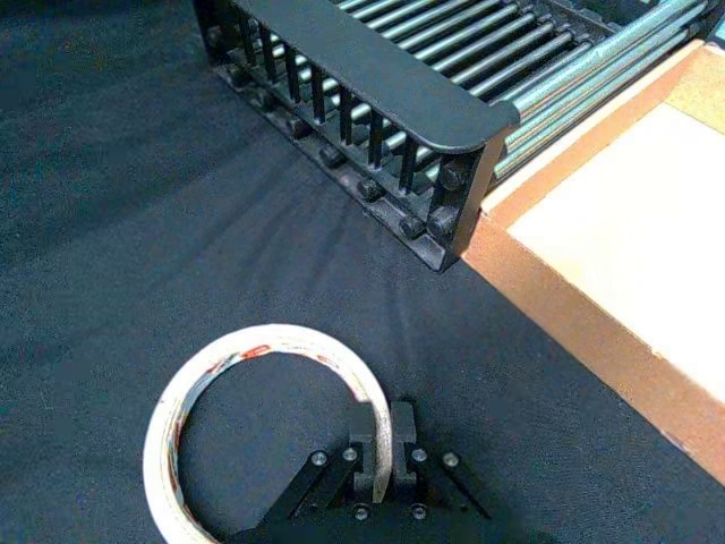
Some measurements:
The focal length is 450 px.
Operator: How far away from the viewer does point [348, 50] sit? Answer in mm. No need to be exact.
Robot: Approximately 167 millimetres.
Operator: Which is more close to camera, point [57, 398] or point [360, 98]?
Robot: Point [360, 98].
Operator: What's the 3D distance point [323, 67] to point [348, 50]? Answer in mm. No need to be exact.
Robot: Approximately 12 millimetres.
